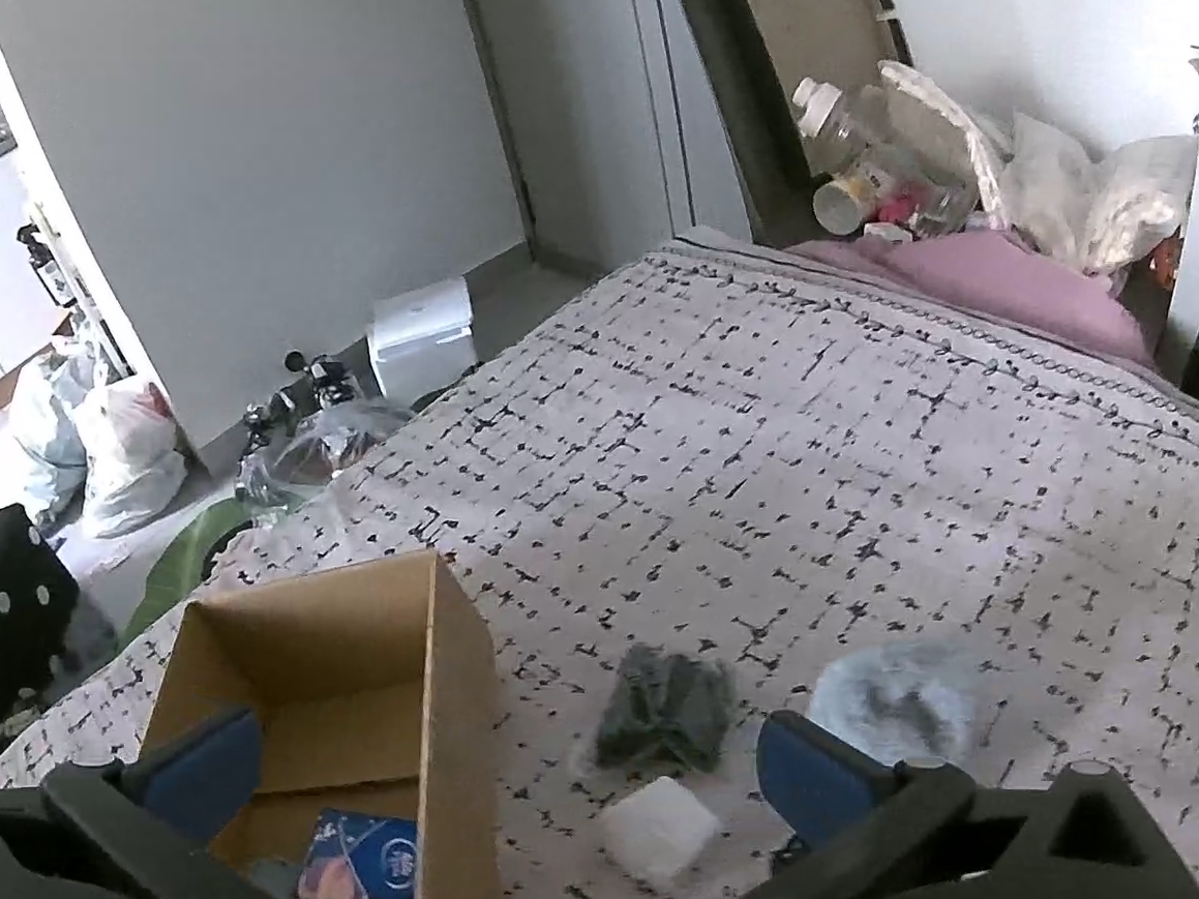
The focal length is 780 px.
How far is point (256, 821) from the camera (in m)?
0.40
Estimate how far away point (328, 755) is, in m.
0.42
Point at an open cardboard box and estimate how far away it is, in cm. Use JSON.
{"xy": [455, 664], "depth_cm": 35.2}
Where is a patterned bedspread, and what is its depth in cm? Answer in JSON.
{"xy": [848, 468], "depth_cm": 46.8}
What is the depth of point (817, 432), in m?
0.49
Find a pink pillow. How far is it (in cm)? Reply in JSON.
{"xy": [1003, 281], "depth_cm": 55.9}
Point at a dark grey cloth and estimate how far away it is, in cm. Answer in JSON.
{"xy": [667, 711], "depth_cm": 34.8}
